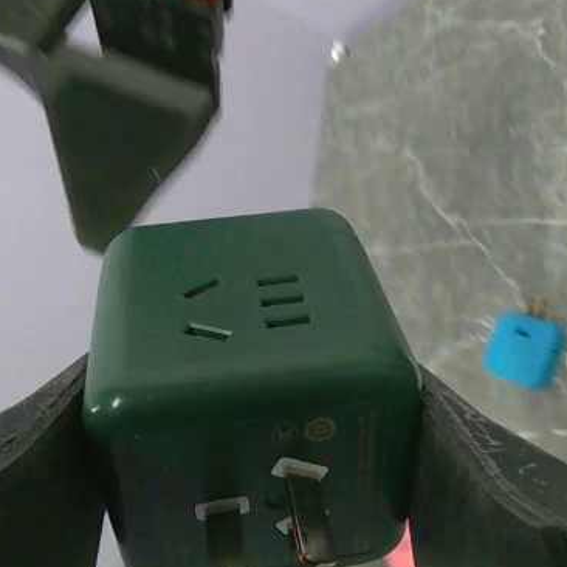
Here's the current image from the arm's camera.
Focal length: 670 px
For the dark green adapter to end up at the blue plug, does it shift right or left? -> right
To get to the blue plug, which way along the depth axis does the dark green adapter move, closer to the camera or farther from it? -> farther
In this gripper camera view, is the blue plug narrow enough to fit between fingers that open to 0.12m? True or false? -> true
